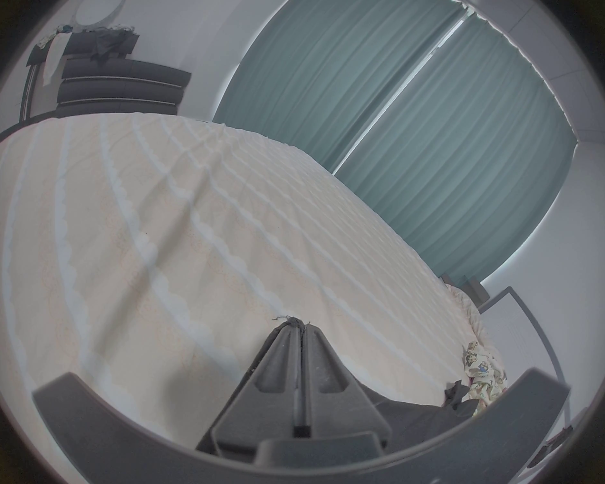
the point at (404, 297) camera distance	38.8 cm
depth of the point at (347, 123)	116.4 cm
the point at (446, 319) range from camera	50.4 cm
the point at (292, 186) distance from lens	44.7 cm
lens-to-point at (175, 370) distance	7.9 cm
est. distance the point at (347, 123) to the point at (446, 319)	145.1 cm
measured depth of the point at (376, 146)	115.6 cm
